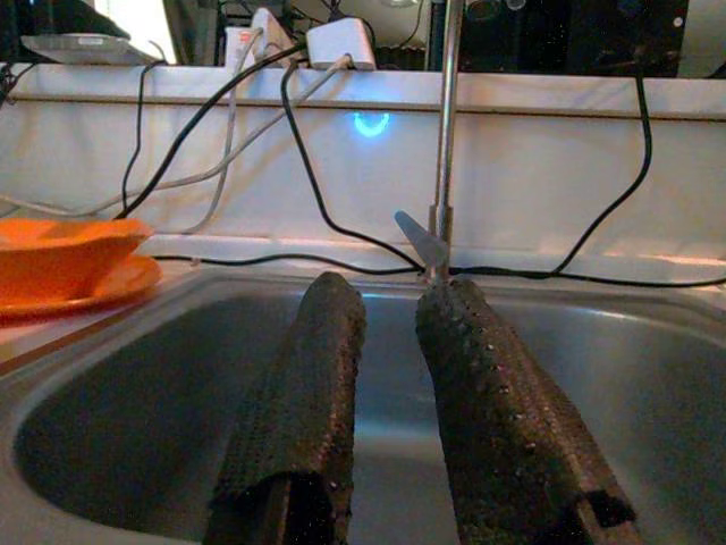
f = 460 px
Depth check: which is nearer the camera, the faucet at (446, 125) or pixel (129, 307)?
pixel (129, 307)
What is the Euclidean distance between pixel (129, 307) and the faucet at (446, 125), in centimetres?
34.4 cm
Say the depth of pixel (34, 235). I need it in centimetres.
43.6 cm
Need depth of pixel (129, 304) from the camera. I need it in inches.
15.0 in
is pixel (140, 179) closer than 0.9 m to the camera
yep
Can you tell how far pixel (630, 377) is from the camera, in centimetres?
41.7 cm
